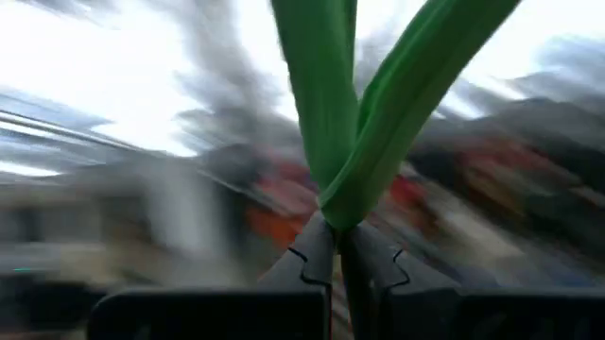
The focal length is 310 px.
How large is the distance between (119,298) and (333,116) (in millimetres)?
68

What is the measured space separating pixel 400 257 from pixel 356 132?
0.037 m

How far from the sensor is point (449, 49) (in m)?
0.077

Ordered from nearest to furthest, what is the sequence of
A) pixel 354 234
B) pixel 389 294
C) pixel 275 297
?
1. pixel 275 297
2. pixel 389 294
3. pixel 354 234

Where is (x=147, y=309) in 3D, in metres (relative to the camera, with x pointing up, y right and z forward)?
(-0.016, -0.018, 0.036)

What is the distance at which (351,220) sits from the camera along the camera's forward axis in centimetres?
9.4

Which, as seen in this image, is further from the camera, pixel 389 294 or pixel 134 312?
pixel 389 294

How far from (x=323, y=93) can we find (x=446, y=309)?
0.207ft

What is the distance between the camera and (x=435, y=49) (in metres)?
0.077

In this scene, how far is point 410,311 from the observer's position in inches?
1.91

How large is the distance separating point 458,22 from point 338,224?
62 millimetres

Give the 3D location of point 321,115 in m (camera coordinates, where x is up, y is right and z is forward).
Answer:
(0.016, 0.005, 0.088)

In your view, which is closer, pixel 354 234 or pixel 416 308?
pixel 416 308

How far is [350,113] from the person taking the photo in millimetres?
88

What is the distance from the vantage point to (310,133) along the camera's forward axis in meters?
0.090

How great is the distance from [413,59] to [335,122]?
26 millimetres

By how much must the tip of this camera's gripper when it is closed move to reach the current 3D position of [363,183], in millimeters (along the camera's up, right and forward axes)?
(15, 7, -20)

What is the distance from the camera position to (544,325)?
0.036m

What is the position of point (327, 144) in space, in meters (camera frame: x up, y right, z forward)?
(0.008, 0.007, 0.090)

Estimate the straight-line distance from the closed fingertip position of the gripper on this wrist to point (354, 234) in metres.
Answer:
0.024

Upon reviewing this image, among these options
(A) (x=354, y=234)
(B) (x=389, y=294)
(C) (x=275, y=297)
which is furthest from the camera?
(A) (x=354, y=234)

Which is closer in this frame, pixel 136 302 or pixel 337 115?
pixel 136 302

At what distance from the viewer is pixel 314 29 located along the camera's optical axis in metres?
0.081

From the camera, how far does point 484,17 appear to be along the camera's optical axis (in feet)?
0.248
